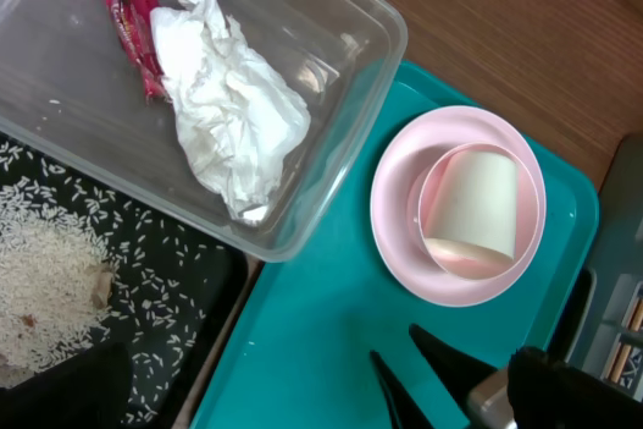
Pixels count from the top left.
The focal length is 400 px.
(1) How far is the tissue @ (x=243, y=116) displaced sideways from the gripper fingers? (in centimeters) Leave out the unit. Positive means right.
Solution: -6.0
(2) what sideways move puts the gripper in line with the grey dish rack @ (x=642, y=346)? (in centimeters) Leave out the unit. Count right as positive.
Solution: 28.4
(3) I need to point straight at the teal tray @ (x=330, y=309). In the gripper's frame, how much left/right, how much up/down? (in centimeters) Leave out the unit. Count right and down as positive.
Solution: [0.7, 16.0]
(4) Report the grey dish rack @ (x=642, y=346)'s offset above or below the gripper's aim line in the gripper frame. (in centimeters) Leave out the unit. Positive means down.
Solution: 18.0
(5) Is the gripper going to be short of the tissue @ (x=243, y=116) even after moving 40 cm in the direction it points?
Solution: no
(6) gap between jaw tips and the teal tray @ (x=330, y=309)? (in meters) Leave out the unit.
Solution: 0.272
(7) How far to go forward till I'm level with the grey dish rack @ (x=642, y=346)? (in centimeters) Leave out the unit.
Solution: 19.3
